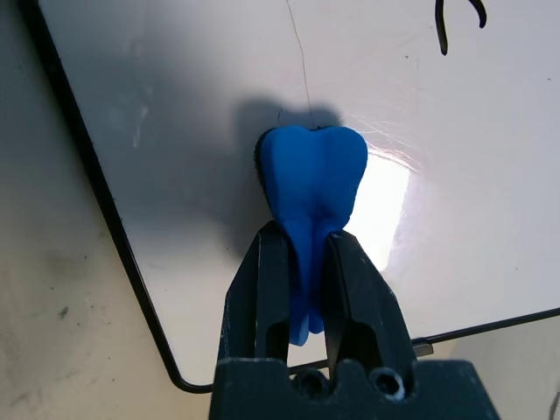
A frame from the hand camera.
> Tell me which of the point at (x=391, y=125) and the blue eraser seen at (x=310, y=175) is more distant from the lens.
The point at (x=391, y=125), I'd say.
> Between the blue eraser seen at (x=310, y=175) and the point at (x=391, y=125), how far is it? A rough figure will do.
Best guess: 5 centimeters.
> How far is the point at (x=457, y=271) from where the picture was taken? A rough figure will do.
Somewhere near 16 centimeters.
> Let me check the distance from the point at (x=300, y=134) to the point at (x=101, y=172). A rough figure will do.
Somewhere around 7 centimeters.
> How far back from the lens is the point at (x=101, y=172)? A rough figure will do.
I'd say 11 centimeters.
